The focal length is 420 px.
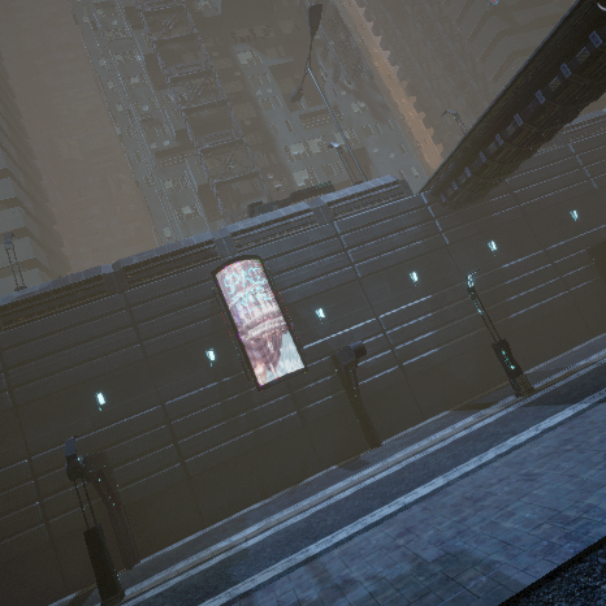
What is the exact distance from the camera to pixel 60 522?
1754 cm

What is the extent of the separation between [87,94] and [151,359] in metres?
79.2

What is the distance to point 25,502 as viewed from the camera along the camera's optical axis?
57.5 feet

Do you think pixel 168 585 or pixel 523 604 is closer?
pixel 523 604

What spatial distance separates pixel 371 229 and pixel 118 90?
31.9 metres

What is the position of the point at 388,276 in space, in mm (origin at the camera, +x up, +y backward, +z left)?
(1515, -23885, -4807)

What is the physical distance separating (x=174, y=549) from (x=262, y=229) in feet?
52.7

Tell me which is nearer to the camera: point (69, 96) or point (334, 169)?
point (334, 169)

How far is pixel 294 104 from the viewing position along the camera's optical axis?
4503 cm

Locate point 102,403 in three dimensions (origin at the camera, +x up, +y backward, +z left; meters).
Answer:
(-4.75, -19.29, 9.50)

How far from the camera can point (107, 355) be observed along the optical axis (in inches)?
780

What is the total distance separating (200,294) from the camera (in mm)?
21402

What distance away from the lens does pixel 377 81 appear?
77441 millimetres

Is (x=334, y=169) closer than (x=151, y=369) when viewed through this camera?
No

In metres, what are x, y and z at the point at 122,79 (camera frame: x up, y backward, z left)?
(21.87, -40.39, 17.73)

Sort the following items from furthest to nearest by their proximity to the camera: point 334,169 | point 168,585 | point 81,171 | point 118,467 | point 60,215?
1. point 81,171
2. point 60,215
3. point 334,169
4. point 118,467
5. point 168,585

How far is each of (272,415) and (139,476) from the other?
260 inches

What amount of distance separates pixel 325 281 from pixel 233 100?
1117 inches

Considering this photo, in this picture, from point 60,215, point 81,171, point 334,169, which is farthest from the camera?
point 81,171

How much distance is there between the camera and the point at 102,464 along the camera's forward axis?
17.4m

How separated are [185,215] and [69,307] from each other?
63.1 feet

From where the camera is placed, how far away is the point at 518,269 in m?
25.3

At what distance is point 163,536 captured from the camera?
1828 cm
